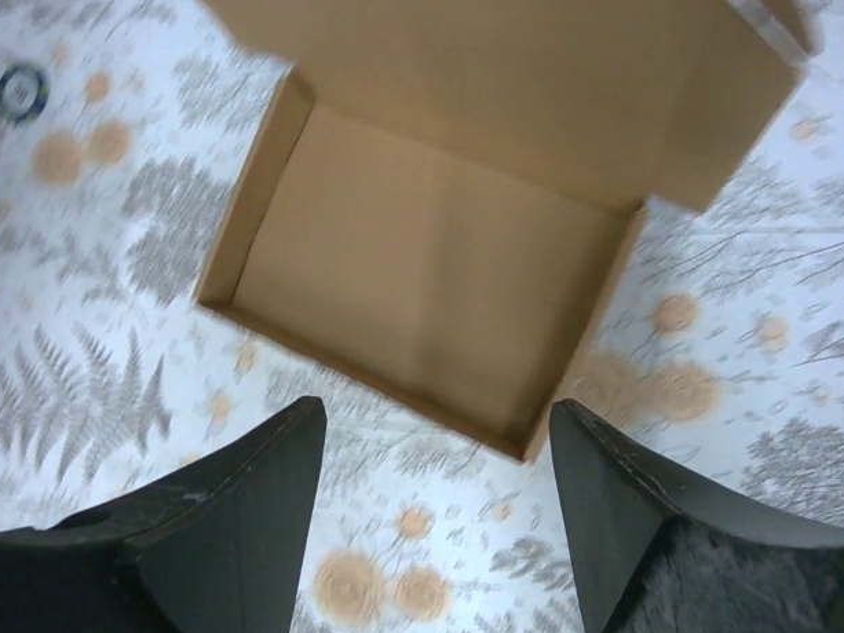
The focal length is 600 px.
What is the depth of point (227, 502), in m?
0.08
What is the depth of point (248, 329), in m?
0.32
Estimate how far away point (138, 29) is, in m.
0.37
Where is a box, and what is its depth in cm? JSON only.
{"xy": [479, 127], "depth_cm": 28.4}
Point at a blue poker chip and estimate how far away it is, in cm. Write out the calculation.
Location: (22, 90)
Edge pixels: (22, 63), (22, 121)
Apparent span = 121 - 63 = 58 px
Real span ≈ 3.9 cm
Distance from the camera = focal length · real span / apparent span = 600 · 3.9 / 58 = 40.3 cm
